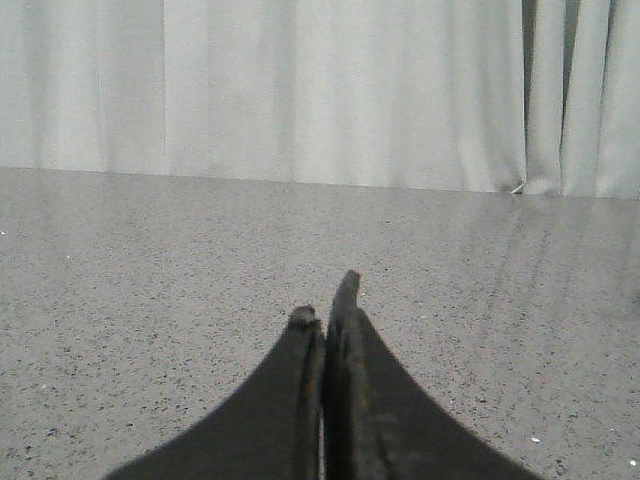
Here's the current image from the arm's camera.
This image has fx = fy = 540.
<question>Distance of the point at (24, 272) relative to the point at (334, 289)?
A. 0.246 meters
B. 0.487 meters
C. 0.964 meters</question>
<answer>A</answer>
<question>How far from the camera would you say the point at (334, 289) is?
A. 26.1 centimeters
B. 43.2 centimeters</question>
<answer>B</answer>
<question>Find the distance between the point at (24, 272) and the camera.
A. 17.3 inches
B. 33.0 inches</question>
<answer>A</answer>
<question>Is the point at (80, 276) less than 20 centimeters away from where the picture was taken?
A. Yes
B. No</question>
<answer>B</answer>
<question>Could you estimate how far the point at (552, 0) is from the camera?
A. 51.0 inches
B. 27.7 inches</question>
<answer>B</answer>
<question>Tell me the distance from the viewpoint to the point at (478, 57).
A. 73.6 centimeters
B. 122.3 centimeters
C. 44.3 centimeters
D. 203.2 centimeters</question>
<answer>A</answer>
